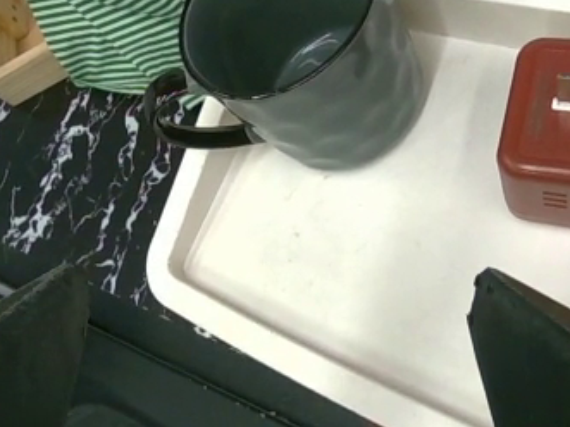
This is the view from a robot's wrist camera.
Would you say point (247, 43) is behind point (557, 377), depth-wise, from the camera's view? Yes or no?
yes

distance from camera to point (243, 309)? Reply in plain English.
In this image, the depth of point (243, 309) is roughly 13.1 inches.

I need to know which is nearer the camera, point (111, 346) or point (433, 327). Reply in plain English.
Looking at point (111, 346) and point (433, 327), what sits nearer the lens is point (433, 327).

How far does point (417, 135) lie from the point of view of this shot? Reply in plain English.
The distance between the lens and point (417, 135) is 12.7 inches.

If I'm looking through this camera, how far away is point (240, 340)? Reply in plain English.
In this image, the depth of point (240, 340) is roughly 12.6 inches.

